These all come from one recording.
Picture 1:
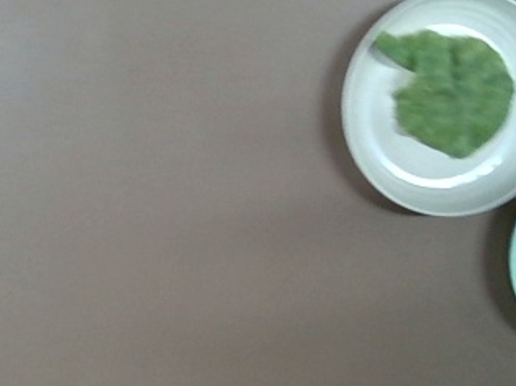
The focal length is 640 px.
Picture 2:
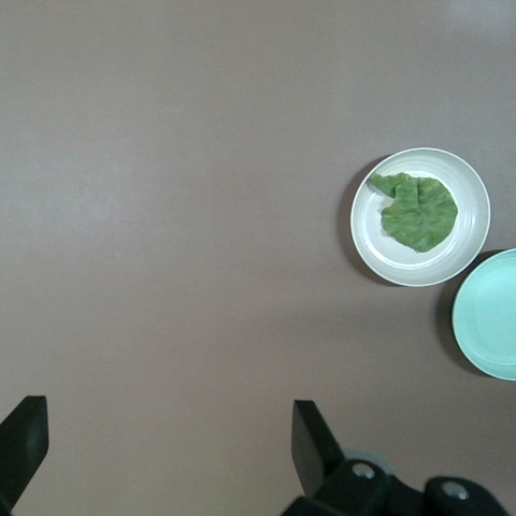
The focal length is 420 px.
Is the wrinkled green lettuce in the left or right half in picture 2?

Right.

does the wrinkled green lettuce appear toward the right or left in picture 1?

Right.

